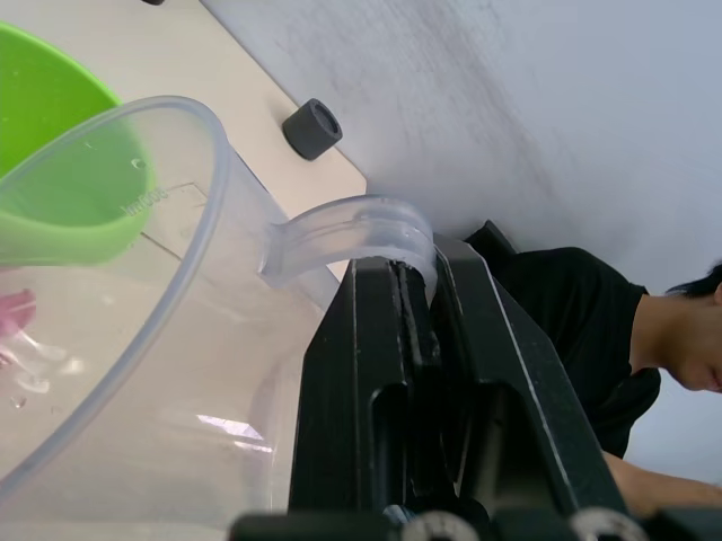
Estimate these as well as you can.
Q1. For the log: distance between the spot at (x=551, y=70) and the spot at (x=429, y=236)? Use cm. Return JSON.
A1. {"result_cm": 63.5}

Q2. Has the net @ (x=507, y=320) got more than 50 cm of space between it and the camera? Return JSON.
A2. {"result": null}

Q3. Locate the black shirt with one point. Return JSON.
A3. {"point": [587, 327]}

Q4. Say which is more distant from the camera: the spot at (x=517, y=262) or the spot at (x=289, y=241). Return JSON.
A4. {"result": "spot at (x=517, y=262)"}

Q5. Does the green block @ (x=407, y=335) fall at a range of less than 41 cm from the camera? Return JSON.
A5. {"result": null}

